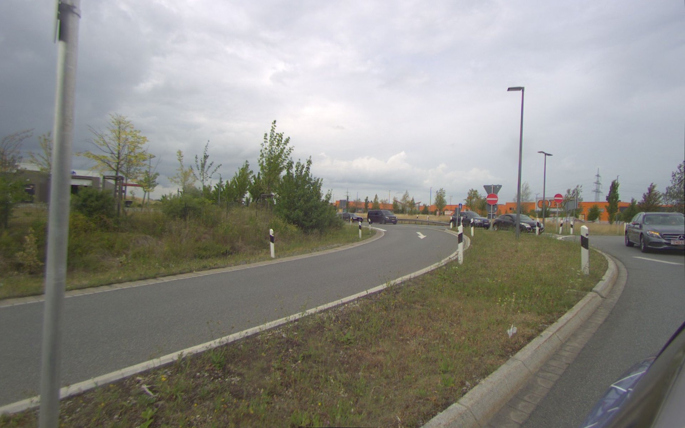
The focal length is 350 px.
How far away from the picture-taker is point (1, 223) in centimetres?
1097

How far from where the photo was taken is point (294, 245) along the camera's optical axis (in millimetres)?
16945

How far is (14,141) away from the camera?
17.2 m

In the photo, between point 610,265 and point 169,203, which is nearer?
point 610,265

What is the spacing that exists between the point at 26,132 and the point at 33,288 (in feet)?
48.1

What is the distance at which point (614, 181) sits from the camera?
50.2 metres

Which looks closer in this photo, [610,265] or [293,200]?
[610,265]

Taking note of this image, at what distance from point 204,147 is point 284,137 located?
1126 centimetres

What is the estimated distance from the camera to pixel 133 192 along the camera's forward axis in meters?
17.0

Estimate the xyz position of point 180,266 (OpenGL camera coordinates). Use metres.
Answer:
(-4.62, -1.60, -10.41)

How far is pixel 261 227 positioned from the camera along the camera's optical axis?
730 inches

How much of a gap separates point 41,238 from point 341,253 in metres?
9.51

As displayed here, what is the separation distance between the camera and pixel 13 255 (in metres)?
9.57

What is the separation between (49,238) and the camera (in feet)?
34.9

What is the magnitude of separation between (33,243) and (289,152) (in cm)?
1539

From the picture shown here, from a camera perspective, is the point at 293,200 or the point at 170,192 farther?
the point at 293,200

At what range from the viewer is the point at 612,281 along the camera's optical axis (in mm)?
7011

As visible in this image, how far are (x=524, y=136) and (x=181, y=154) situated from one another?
71.3 ft

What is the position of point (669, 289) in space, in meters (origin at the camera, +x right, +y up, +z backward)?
(6.19, -1.44, -6.61)

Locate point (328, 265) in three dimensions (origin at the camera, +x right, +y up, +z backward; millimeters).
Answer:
(-263, -1519, -10108)

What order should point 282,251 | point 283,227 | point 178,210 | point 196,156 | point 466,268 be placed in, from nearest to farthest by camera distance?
point 466,268
point 282,251
point 178,210
point 283,227
point 196,156

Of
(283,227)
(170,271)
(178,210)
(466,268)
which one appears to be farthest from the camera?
(283,227)

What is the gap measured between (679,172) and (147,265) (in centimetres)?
6166
